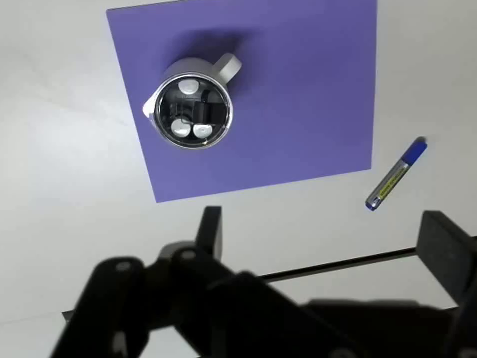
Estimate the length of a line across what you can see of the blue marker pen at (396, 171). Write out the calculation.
Physical size ≈ 13.4 cm
Edges: (367, 207), (424, 139)
Size in the image = √((424 − 367)² + (207 − 139)²) = 89 px
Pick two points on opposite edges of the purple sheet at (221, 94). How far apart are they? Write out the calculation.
Physical size ≈ 32.8 cm
Edges: (131, 106), (374, 76)
Size in the image = √((374 − 131)² + (106 − 76)²) = 245 px
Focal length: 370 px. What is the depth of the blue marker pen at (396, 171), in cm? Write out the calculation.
Depth = focal length × physical size ÷ size in the image = 370 × 13.4 ÷ 89 = 55.7 cm
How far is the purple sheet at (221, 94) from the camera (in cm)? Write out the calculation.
Depth = focal length × physical size ÷ size in the image = 370 × 32.8 ÷ 245 = 49.5 cm
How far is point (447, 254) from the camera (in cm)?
13.6
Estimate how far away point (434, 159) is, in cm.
57.9
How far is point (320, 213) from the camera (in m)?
0.593
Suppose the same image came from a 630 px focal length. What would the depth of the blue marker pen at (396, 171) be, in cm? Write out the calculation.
Depth = focal length × physical size ÷ size in the image = 630 × 13.4 ÷ 89 = 94.9 cm
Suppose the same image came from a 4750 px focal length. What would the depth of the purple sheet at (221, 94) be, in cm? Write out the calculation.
Depth = focal length × physical size ÷ size in the image = 4750 × 32.8 ÷ 245 = 635.9 cm
